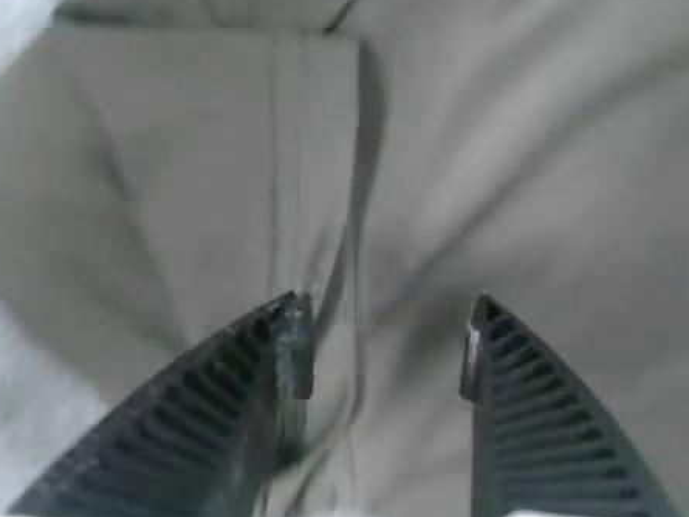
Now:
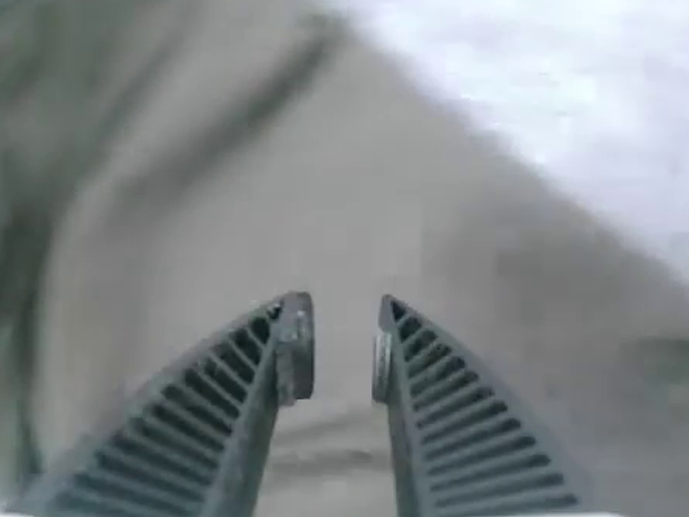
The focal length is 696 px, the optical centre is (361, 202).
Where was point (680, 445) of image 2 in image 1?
out of view
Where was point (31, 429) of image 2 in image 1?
hidden
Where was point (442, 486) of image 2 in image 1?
on the gripper
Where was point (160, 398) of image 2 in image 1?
on the gripper
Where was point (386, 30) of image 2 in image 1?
out of view
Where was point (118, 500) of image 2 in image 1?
on the gripper
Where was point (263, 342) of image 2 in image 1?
on the gripper
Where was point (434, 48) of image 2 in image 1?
out of view
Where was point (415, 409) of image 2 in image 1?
on the gripper
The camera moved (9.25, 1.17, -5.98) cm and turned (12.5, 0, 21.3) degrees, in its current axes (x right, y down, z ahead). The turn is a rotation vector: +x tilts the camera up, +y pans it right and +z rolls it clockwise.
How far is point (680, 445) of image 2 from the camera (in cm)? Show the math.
Match in image 1: out of view, so can't triangulate
Estimated depth: about 23.8 cm
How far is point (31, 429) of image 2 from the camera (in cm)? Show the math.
Match in image 1: hidden, so can't triangulate
Estimated depth: about 22.7 cm
